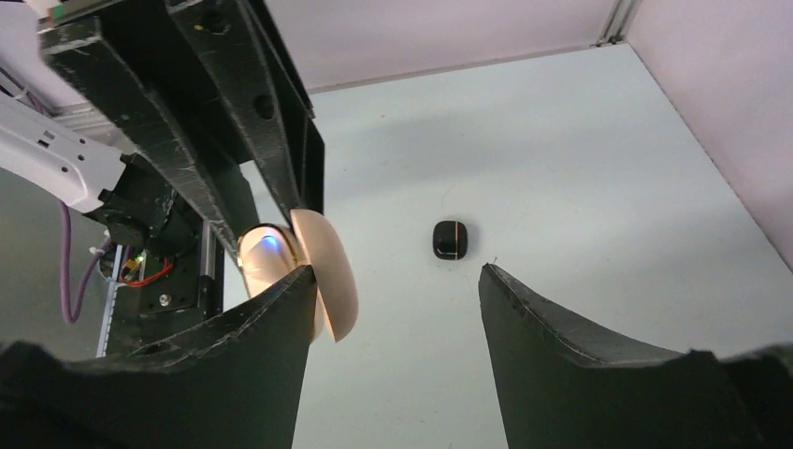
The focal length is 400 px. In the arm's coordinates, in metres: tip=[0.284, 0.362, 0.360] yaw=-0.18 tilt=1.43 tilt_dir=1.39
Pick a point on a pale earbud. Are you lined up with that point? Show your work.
Pale earbud: at (276, 250)
Going straight down, the gripper lands at: (405, 402)
Gap right in the image ≈ -0.047 m
Gap up in the image ≈ 0.010 m
Image right, in the arm's axes = (cos(yaw), sin(yaw)) = (cos(-0.18), sin(-0.18)) = (0.984, -0.179)
Image up, in the arm's axes = (-sin(yaw), cos(yaw)) = (0.179, 0.984)
Move = gap right × image right + gap up × image up = -0.047 × (0.984, -0.179) + 0.010 × (0.179, 0.984) = (-0.044, 0.018) m
Target = tip + move = (0.284, 0.362) + (-0.044, 0.018) = (0.240, 0.380) m
Distance to move = √((-0.044)² + 0.018²) = 0.048 m
Lined up (within 0.02 m)? 0.048 ≥ 0.02, so no
